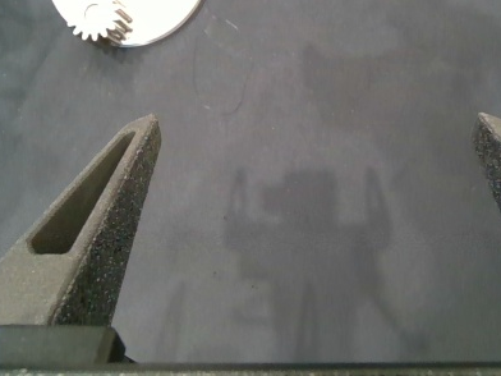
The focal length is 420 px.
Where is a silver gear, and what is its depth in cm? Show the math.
Location: (102, 26)
Edge pixels: (88, 39), (124, 7)
Span in the image = sqrt((124 - 88)^2 + (39 - 7)^2) = 48 px
Real span: about 3.8 cm
Depth = focal length * real span / span in the image = 420 * 3.8 / 48 = 33.2 cm
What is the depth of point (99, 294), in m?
0.084
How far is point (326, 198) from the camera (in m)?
0.330
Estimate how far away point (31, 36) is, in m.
0.350
